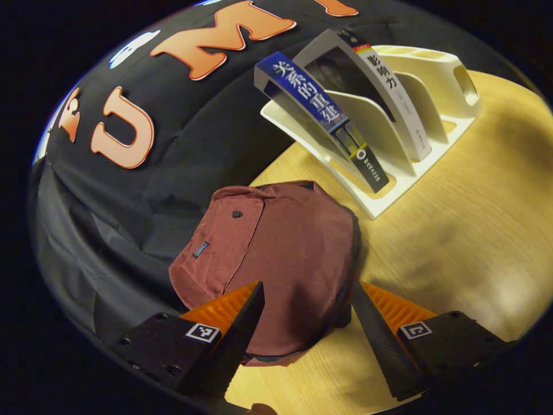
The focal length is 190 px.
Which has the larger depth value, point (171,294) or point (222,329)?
Point (171,294).
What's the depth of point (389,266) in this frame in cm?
16.3 cm.
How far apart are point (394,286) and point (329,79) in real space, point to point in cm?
33.4 cm.
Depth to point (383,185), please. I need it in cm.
22.1 cm.
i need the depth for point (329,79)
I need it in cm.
21.6 cm.
